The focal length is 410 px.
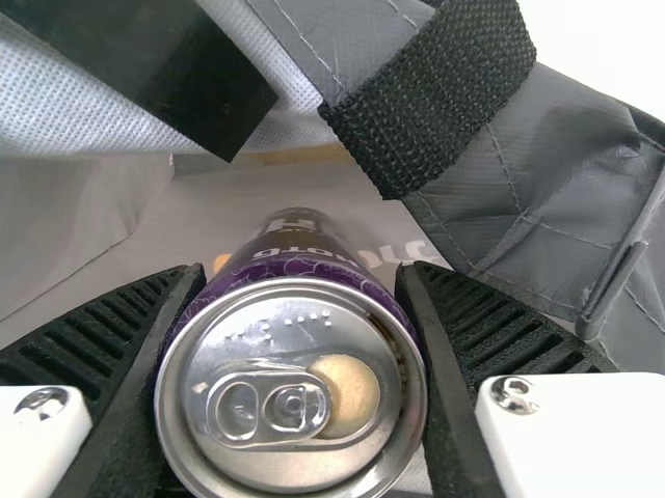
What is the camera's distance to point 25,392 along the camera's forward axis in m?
0.065

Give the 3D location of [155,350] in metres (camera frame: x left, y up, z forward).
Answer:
(0.036, -0.021, 0.082)

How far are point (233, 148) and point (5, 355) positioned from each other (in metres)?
0.064

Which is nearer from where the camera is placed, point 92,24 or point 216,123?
point 92,24

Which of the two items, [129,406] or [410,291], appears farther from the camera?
[410,291]

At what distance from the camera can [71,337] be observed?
3.17 inches

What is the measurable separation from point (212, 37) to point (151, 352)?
0.065 m

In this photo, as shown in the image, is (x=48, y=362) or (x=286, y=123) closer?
(x=48, y=362)

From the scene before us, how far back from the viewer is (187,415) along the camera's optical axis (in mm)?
81

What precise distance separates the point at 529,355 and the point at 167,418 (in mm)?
71

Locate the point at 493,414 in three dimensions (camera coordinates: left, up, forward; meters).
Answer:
(-0.024, -0.025, 0.061)

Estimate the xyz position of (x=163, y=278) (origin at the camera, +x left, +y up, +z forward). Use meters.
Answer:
(0.044, -0.008, 0.106)

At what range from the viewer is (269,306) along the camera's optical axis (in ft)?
0.267

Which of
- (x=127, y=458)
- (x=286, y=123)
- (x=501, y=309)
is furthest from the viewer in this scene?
(x=286, y=123)

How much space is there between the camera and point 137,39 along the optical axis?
7.5cm

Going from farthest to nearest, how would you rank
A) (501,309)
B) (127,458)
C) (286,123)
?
(286,123), (501,309), (127,458)

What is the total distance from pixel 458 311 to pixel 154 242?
1.072ft

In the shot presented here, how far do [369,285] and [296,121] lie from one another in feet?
0.182

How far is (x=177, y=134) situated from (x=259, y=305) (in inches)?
2.03

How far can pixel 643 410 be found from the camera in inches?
2.38

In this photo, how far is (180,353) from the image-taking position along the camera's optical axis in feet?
0.261

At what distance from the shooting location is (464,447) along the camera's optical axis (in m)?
0.061

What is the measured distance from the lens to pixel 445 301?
97mm
